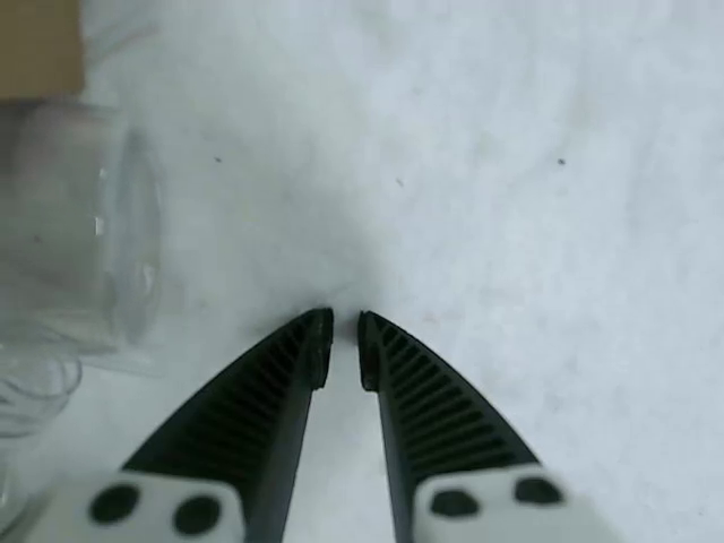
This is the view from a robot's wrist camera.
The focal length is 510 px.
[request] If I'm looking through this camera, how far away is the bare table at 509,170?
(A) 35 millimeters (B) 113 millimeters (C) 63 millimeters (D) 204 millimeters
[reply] (B)
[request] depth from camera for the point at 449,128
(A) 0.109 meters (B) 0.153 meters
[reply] (A)
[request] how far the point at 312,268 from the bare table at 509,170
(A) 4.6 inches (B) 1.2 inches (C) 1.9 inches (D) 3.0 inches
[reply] (C)
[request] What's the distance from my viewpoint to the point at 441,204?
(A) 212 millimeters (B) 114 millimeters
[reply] (B)
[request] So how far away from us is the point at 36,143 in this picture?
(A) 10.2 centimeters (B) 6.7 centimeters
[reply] (A)
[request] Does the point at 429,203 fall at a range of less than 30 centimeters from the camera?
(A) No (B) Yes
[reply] (B)
